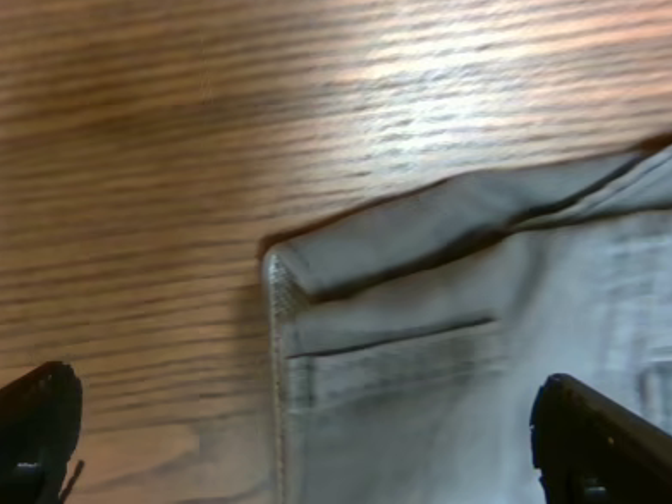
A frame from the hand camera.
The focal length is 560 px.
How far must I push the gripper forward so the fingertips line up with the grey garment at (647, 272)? 5.8 centimeters.
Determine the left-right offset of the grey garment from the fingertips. That's 9.4 centimeters to the right.
